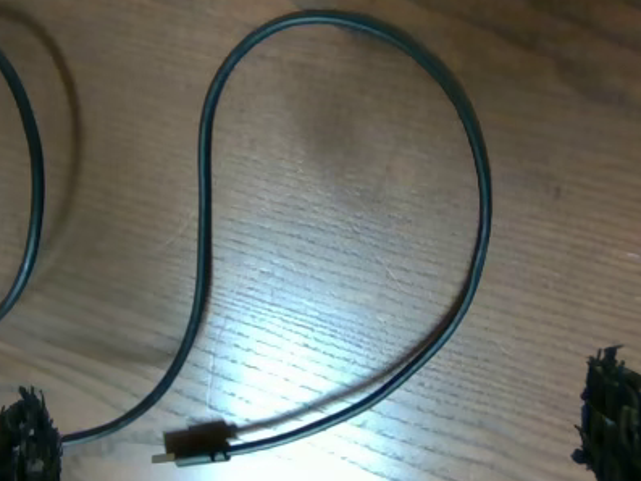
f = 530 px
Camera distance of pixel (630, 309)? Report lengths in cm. Approx. 21.1 cm
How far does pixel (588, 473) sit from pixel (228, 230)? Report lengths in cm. Approx. 18.3 cm
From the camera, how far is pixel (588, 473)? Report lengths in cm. Approx. 22.2 cm
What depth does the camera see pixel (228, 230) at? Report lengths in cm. Approx. 22.1 cm
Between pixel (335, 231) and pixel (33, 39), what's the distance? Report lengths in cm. Approx. 15.2 cm
